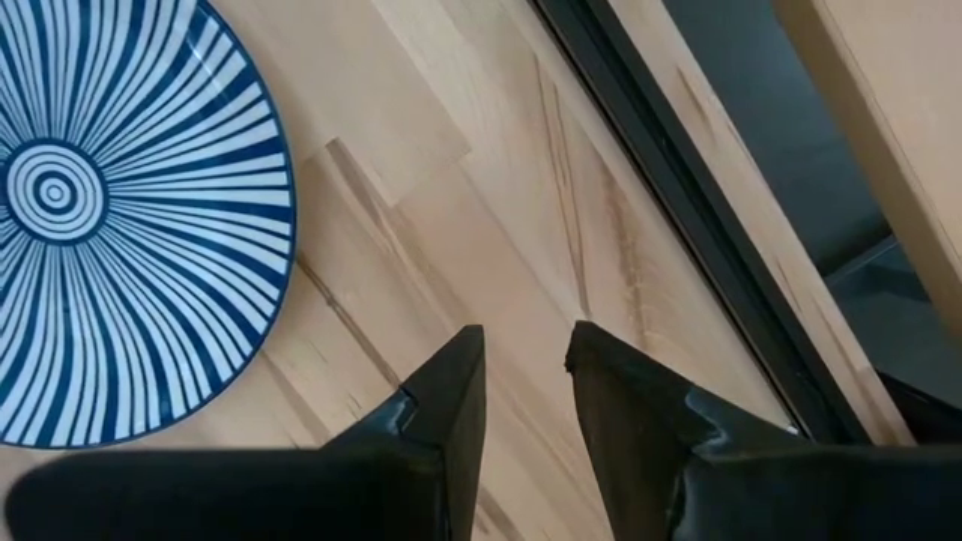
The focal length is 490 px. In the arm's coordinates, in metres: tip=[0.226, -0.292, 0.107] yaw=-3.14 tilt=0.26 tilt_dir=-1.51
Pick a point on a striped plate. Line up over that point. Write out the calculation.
Striped plate: pixel (148, 181)
Spot straight below the gripper: (506, 285)
Error right in the picture ~ -0.153 m
Error up in the picture ~ 0.045 m
Picture right, in the arm's axes = (cos(yaw), sin(yaw)) = (cos(-3.14), sin(-3.14)) = (-1.000, -0.002)
Picture up, in the arm's axes = (-sin(yaw), cos(yaw)) = (0.002, -1.000)
Move = error right * picture right + error up * picture up = -0.153 * (-1.000, -0.002) + 0.045 * (0.002, -1.000) = (0.153, -0.045) m
Goal = tip + move = (0.226, -0.292) + (0.153, -0.045) = (0.379, -0.337) m
Distance to move = sqrt(0.153**2 + (-0.045)**2) = 0.159 m
Lined up already (within 0.02 m)? 0.159 >= 0.02, so no
